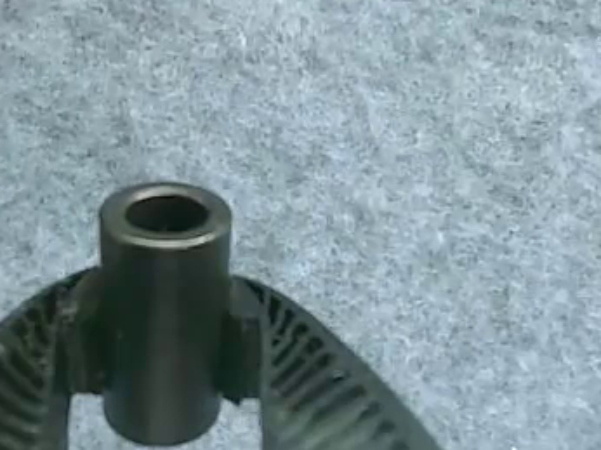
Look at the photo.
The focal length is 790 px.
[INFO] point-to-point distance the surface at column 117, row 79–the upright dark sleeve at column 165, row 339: 8.2 cm
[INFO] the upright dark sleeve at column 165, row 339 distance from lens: 10.9 cm
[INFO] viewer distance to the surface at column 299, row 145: 17.7 cm
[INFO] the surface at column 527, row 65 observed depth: 18.6 cm
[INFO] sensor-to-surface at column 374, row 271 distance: 17.6 cm
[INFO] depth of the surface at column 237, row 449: 16.9 cm
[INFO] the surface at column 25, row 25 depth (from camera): 17.0 cm
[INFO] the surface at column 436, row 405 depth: 17.5 cm
